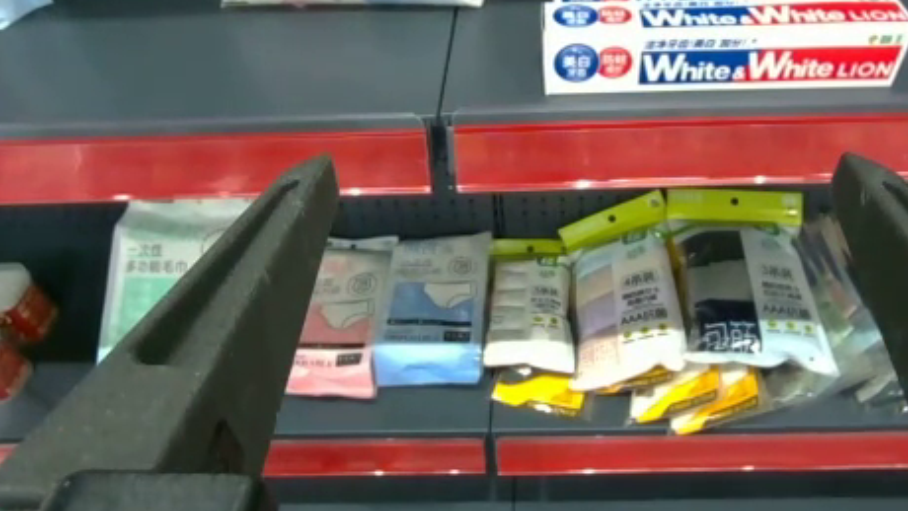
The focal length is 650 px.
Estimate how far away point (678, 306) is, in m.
0.687
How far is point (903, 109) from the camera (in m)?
0.360
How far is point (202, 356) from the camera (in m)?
0.083
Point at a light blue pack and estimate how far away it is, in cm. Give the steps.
Position in the image: (429, 330)
Opposite edges: (426, 384), (435, 238)
Span in pixels = sqrt((435 - 426)^2 + (384 - 238)^2) = 146 px
True span ≈ 17.7 cm
Depth = focal length * true span / span in pixels = 650 * 17.7 / 146 = 78.8 cm
